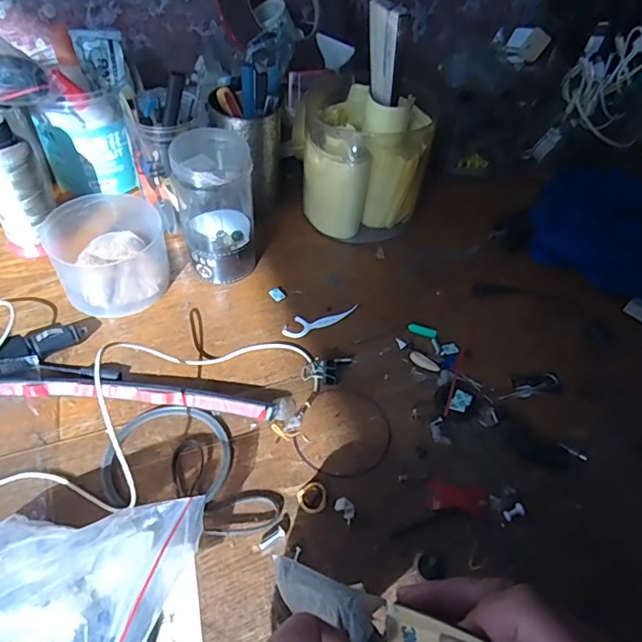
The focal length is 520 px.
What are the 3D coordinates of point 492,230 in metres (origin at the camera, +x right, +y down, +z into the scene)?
(0.177, -0.093, 0.533)

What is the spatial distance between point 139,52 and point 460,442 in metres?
0.517

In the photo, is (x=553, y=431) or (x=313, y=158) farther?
(x=313, y=158)

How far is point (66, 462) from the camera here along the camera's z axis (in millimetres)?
361

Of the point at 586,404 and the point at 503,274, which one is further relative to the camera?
the point at 503,274

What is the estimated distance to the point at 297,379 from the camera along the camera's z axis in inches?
16.40

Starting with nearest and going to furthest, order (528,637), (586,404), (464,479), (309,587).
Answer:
(528,637) → (309,587) → (464,479) → (586,404)

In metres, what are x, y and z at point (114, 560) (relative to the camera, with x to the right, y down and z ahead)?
(-0.119, 0.138, 0.298)

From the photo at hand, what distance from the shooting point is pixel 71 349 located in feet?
1.402

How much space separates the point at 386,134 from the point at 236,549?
0.367 m

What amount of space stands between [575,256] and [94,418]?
1.480 feet

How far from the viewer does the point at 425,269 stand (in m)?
0.517

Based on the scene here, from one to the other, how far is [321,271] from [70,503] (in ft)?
0.943

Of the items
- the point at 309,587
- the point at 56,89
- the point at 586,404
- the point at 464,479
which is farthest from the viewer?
the point at 56,89

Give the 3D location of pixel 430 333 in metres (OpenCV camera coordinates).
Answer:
(0.096, 0.011, 0.453)

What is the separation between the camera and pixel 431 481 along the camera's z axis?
14.19 inches

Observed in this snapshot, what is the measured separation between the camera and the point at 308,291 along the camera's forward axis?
0.485 metres

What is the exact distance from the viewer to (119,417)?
0.389 m

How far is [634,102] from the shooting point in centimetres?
54.7

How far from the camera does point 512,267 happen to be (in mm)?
506

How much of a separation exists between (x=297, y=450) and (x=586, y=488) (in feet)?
0.677

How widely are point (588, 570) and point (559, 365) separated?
6.52 inches

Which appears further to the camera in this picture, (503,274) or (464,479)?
(503,274)
